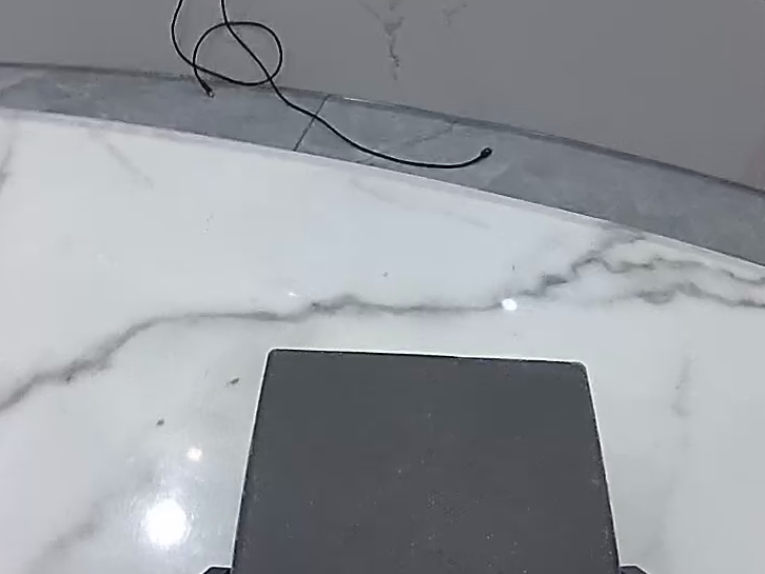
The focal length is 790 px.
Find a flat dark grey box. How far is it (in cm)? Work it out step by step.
Pixel: (422, 513)
Edges: (236, 533), (617, 547)
Span in the image = √((617 - 236)² + (547 - 533)²) = 381 px
Physical span ≈ 6.2 cm
Depth = focal length × physical span / span in the image = 790 × 6.2 / 381 = 12.9 cm
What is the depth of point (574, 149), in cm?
108.6
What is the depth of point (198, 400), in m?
0.20
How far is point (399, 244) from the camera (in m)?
0.25
